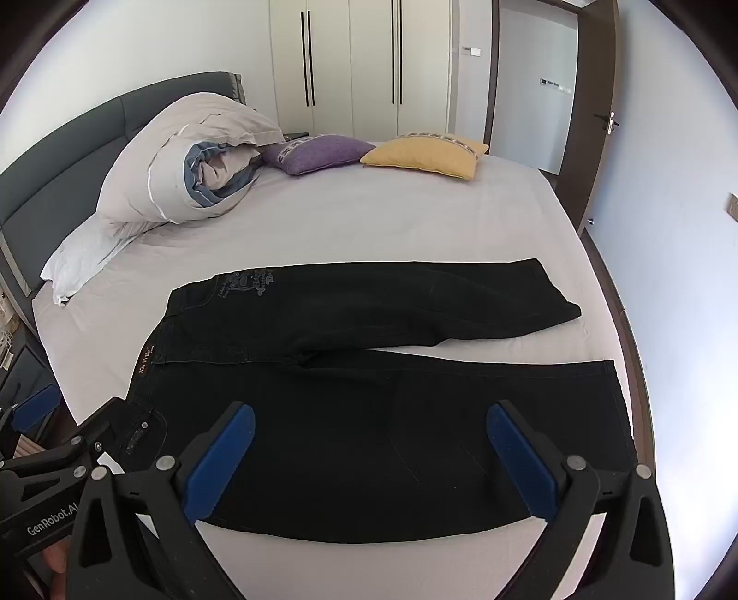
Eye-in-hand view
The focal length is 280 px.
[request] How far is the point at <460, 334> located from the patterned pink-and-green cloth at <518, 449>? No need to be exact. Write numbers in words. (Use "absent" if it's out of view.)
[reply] absent
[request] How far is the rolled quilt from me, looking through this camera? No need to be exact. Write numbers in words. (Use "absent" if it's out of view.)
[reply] sixty-one centimetres
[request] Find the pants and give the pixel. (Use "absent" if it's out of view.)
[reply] <369, 416>
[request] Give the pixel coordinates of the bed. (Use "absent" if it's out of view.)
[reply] <415, 221>
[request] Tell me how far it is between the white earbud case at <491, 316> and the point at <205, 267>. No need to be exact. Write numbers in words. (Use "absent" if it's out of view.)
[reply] absent
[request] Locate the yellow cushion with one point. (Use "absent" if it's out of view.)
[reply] <424, 154>
